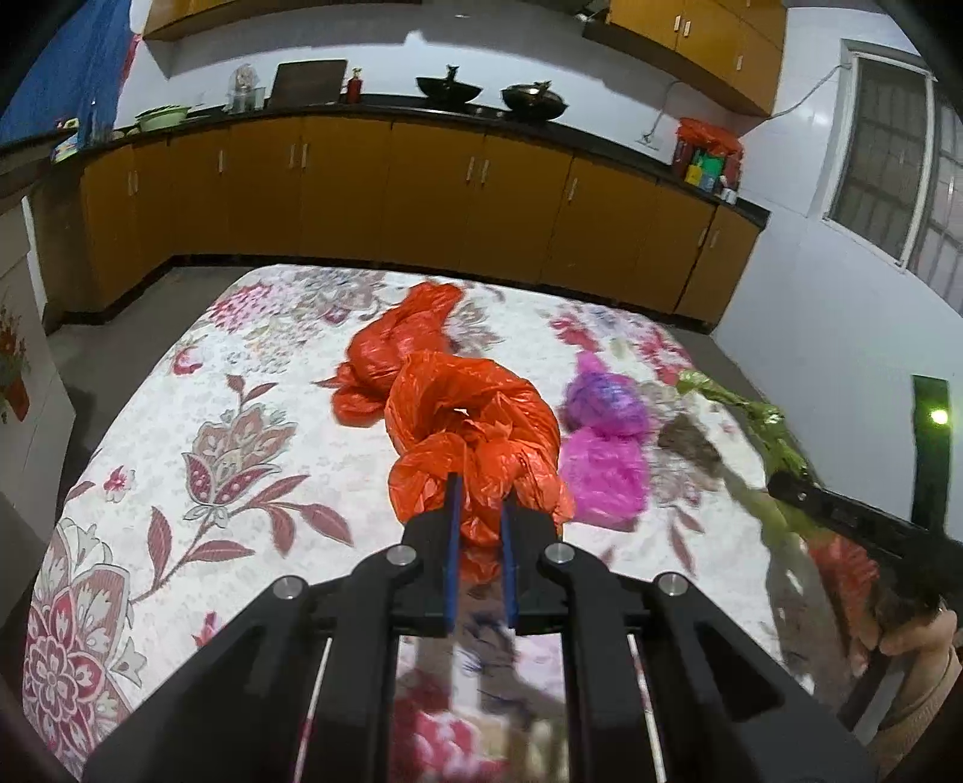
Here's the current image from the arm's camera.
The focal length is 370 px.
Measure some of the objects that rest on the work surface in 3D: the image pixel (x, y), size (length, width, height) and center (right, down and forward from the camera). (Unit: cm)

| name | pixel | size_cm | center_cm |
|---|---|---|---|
| pink plastic bag | [607, 478] | [5.6, 4.8, 2.7] | [7.3, 5.4, 21.2] |

